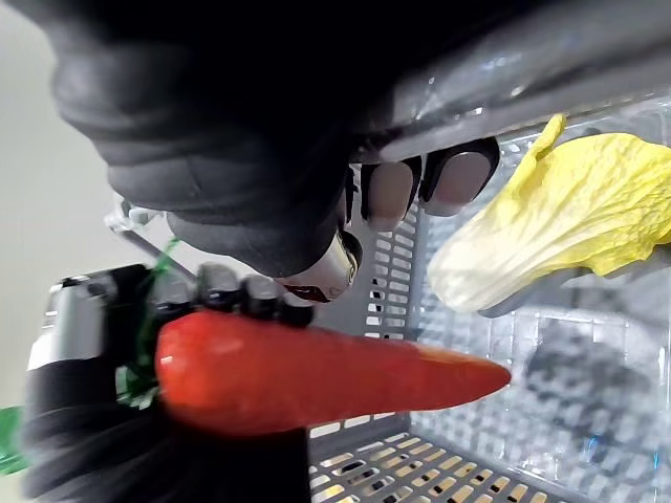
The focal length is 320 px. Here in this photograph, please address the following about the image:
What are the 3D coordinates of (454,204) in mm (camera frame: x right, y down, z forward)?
(41, -19, 102)

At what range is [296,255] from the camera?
0.081 meters

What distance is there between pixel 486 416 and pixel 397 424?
9.3 centimetres

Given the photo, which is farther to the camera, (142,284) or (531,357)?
(531,357)

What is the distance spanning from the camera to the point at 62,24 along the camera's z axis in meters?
0.042

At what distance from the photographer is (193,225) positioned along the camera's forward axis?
0.072m

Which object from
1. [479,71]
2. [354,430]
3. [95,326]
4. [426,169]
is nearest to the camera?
[479,71]

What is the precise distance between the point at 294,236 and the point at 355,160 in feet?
0.077

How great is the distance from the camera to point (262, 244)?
74 mm

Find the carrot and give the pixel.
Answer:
[315, 376]

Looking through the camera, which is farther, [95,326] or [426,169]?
[95,326]

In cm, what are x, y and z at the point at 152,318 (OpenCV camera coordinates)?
(-8.1, 2.5, 14.7)

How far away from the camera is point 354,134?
6.9 cm

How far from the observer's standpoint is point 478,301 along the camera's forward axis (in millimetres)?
286

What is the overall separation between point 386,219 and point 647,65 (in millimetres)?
72

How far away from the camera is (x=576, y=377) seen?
0.263 metres

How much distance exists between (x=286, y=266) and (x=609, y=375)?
29.8cm

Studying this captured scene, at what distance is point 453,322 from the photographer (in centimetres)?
34.5

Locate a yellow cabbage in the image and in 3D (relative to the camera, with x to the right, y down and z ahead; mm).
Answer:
[555,209], at (162, -39, 224)
